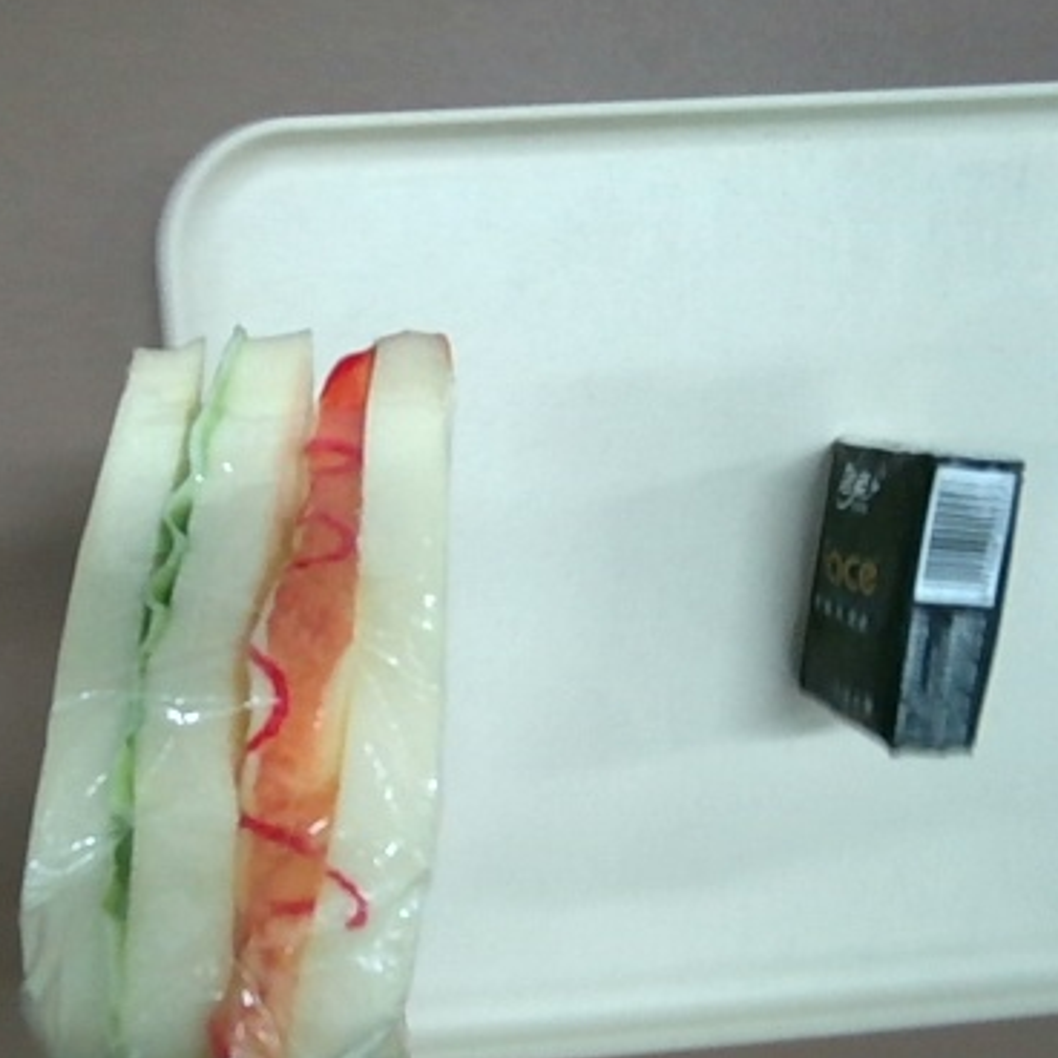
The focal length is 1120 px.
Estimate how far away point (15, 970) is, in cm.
32.8
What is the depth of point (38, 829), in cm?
12.6
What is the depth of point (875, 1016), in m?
0.345
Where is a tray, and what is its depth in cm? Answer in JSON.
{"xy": [685, 291], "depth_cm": 30.2}
